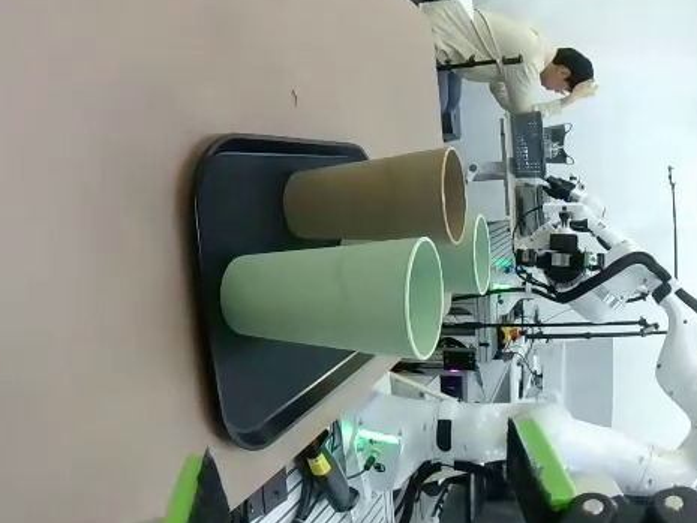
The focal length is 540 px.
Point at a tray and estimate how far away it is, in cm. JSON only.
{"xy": [266, 382], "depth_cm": 45.6}
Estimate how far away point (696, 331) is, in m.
0.860
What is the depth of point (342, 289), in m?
0.364
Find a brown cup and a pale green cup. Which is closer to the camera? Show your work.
Brown cup: at (405, 195), depth ≈ 44.3 cm
Pale green cup: at (369, 297), depth ≈ 35.7 cm
Depths: 35.7 < 44.3
Closer: pale green cup
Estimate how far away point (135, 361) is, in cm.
32.1
